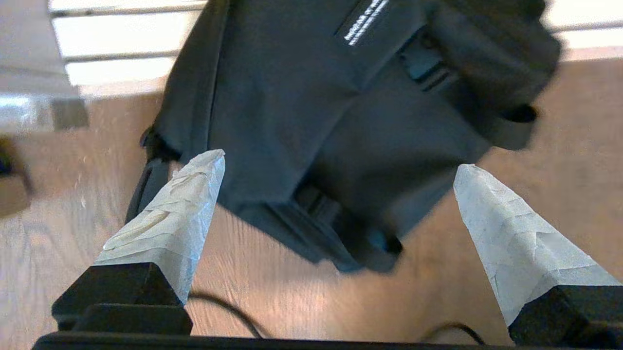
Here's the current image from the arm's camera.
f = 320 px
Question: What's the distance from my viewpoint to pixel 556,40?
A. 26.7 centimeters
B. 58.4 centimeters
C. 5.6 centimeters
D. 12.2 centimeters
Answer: A

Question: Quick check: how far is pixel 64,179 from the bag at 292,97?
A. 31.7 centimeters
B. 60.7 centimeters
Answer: A

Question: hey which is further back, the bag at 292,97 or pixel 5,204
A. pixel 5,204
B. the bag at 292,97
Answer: A

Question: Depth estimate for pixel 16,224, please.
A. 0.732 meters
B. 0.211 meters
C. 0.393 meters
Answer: C

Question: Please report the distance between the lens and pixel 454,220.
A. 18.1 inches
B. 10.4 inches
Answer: A

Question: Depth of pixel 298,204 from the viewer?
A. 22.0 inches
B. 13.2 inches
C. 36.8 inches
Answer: B

